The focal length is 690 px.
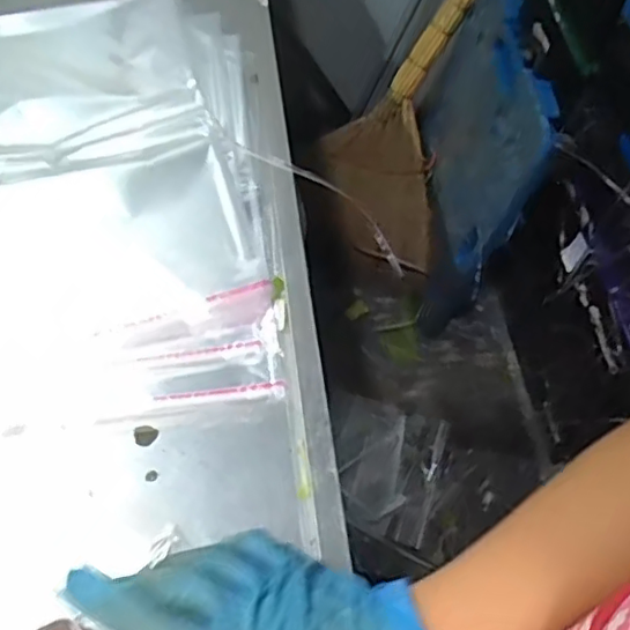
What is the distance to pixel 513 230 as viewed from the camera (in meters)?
1.049

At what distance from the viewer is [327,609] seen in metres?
0.325

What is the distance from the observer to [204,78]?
2.110ft

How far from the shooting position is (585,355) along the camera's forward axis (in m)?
1.075

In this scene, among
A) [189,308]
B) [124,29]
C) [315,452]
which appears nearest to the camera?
[315,452]

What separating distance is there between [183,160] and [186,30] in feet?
0.604

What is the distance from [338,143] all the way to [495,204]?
40.3cm

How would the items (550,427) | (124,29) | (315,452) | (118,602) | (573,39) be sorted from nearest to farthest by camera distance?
(118,602) → (315,452) → (124,29) → (573,39) → (550,427)

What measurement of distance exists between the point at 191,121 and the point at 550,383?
0.870m

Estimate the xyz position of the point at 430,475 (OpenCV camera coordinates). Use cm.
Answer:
(20.4, 28.3, 123.0)

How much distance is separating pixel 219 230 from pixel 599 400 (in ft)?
2.395

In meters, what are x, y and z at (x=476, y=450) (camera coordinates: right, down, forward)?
(0.303, 0.253, 1.305)

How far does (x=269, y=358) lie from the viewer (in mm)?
507

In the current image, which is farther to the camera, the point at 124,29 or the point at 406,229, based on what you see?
the point at 406,229

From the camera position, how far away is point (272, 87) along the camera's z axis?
633 millimetres

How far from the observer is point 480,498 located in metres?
1.257

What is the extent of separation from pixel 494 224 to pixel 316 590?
32.92 inches

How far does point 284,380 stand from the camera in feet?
1.641

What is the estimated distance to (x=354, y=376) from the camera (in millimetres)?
1362

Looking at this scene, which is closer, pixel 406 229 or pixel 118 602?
pixel 118 602

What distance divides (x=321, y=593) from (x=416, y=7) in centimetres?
119.9

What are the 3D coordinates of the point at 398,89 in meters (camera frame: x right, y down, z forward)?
(0.152, -0.413, 1.267)
